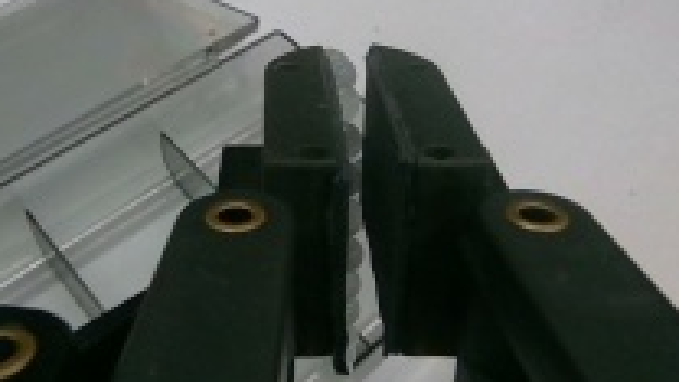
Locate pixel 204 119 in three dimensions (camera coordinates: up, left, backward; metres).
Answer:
(0.030, 0.056, -0.290)

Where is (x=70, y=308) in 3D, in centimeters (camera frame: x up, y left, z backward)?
(-4.2, 9.6, -25.0)

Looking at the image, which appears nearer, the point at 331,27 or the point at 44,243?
the point at 44,243

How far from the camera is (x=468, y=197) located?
3.31 inches

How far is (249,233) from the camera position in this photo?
74 mm

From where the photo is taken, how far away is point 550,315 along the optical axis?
6.4 cm

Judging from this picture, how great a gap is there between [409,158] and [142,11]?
0.294 m

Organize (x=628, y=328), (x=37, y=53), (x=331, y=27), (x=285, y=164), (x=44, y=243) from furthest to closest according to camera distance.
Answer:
(x=331, y=27), (x=37, y=53), (x=44, y=243), (x=285, y=164), (x=628, y=328)

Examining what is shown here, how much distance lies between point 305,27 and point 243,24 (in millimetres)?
73

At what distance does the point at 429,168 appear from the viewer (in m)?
0.082

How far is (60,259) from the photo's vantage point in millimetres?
243

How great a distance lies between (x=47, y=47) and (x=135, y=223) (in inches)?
4.31

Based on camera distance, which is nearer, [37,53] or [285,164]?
[285,164]

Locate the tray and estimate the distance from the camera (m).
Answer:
(14,239), 0.256 m

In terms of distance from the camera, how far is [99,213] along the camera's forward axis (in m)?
0.270

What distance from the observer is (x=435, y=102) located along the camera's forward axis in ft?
0.317

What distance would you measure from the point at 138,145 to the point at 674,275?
0.222m

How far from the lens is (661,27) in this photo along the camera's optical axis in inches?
15.46
